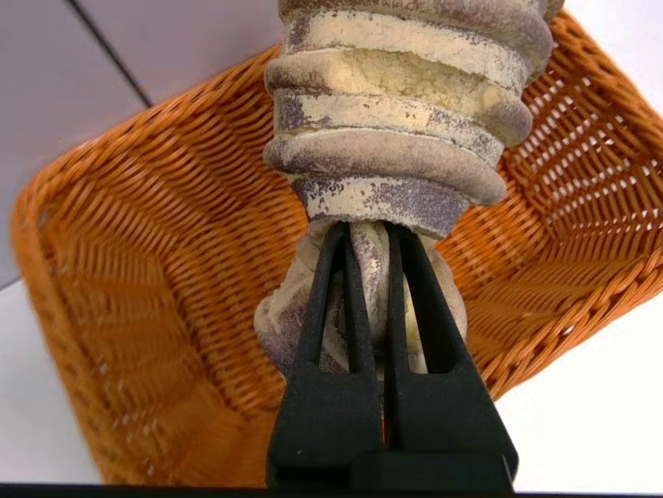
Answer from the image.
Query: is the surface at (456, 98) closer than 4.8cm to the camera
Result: No
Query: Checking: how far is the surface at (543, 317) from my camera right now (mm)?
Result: 201mm
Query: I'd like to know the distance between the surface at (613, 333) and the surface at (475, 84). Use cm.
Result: 24.8cm
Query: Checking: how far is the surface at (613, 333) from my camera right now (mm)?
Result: 273mm
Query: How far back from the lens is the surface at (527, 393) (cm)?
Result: 26.5cm
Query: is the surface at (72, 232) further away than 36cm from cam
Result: No
